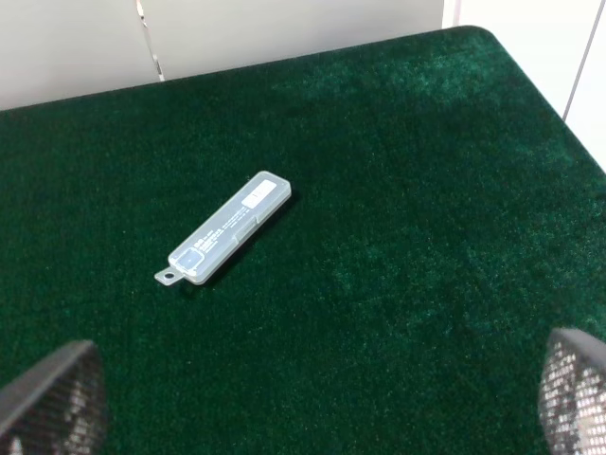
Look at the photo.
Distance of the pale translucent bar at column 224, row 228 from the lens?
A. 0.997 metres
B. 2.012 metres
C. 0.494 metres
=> C.
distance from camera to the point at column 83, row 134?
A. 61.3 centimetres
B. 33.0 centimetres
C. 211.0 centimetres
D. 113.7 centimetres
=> A.
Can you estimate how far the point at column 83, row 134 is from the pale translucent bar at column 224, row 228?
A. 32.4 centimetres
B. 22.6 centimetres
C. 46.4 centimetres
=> B.
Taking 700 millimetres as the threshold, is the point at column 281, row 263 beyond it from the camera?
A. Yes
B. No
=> B.
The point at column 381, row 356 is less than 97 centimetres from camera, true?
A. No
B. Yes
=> B.
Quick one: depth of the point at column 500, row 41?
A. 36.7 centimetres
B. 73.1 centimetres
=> B.
